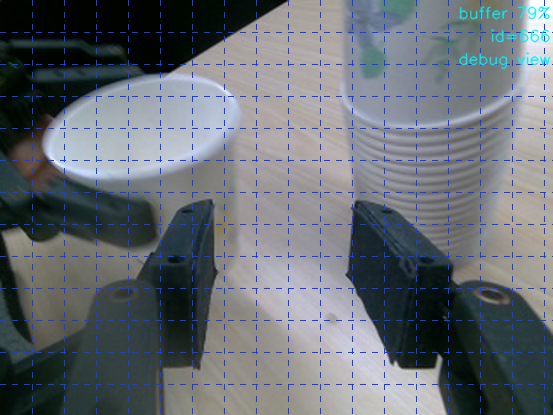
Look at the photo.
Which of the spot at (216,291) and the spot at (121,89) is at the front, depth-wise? spot at (121,89)
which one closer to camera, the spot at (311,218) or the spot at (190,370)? spot at (190,370)
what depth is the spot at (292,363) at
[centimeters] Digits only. 19.7
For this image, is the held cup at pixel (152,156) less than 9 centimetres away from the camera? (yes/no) no
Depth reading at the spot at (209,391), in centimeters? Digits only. 19.7
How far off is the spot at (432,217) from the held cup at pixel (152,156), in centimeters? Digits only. 13.2
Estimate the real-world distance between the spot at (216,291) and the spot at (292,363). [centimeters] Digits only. 6.9
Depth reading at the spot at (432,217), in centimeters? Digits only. 17.8
